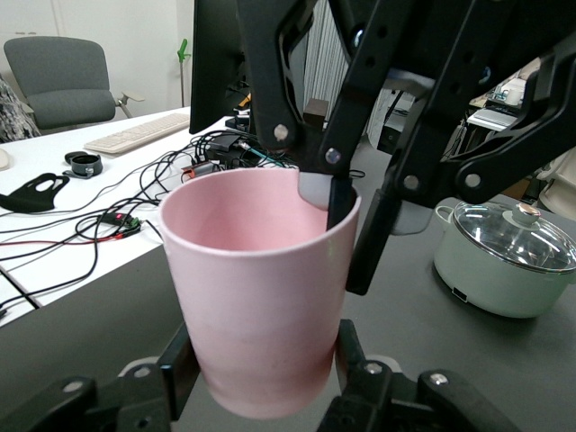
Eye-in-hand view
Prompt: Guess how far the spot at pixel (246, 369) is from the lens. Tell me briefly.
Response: Depth: 11.6 cm.

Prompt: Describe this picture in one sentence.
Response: A black robot gripper holds a pink cup by its rim above a dark grey table, with another gripper below it, a pale green pot with a glass lid to the right, and a white desk covered in cables behind.

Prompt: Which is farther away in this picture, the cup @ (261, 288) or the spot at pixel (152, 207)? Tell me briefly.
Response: It's the spot at pixel (152, 207).

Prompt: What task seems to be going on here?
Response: Robot grippers handling a cup

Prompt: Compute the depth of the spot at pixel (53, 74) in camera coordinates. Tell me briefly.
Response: Approximately 174.1 cm.

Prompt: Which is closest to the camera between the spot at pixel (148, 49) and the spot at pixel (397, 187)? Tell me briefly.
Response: The spot at pixel (397, 187), by the look of it.

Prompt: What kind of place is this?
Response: It looks like an office or lab, with desks, a chair, a keyboard and tangled cables.

